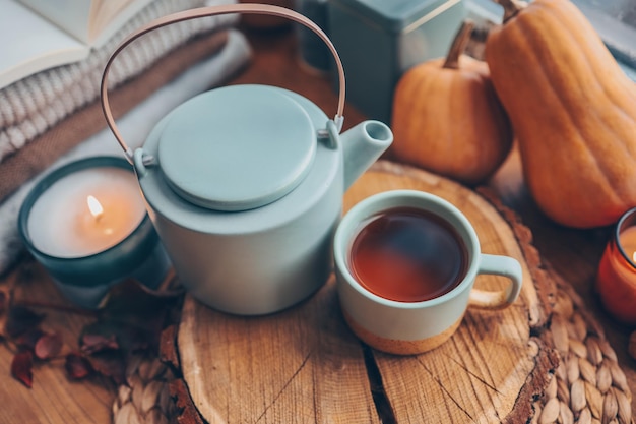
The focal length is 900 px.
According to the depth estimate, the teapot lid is 20.4 inches from the camera.
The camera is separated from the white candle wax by 24.5 inches.
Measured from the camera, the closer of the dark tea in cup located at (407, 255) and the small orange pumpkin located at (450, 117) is the dark tea in cup.
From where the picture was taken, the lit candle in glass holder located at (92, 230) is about 24.3 inches away.
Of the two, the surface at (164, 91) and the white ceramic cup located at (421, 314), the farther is the surface at (164, 91).
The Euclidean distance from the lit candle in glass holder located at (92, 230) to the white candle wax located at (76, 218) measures 0.6 inches.
